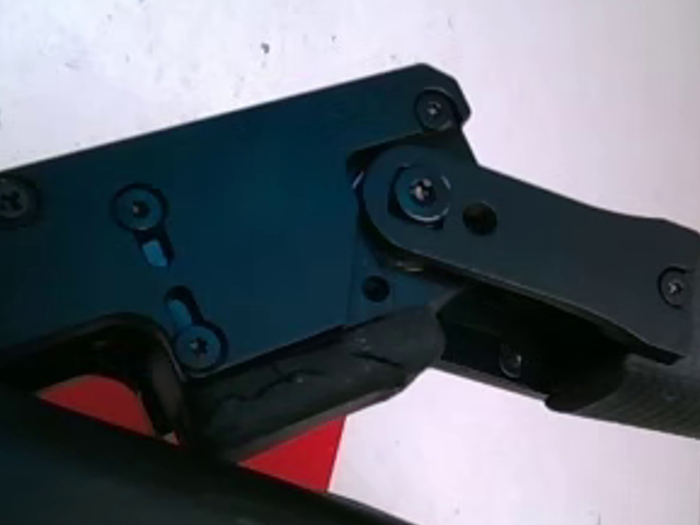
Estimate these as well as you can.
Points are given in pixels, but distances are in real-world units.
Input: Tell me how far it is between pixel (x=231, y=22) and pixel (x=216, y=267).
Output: Approximately 20.4 cm
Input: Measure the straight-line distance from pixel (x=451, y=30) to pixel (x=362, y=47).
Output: Approximately 7.4 cm
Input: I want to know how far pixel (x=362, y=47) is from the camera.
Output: Approximately 33.3 cm
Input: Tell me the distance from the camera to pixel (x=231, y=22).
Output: Approximately 27.6 cm
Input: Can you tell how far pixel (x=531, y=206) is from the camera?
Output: Approximately 9.2 cm
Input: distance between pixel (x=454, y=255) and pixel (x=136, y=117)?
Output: Approximately 17.0 cm
